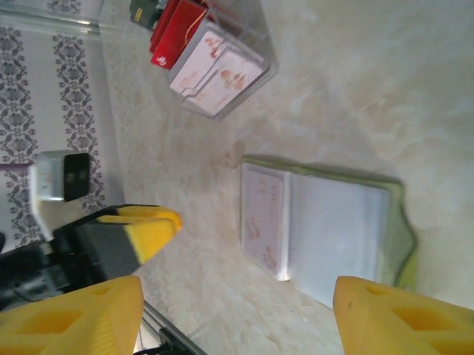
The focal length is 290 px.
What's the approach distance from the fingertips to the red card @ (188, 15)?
7.6 inches ahead.
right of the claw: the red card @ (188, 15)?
no
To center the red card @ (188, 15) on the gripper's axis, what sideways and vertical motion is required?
It's 1.5 inches left and 3.6 inches up in the gripper's frame.
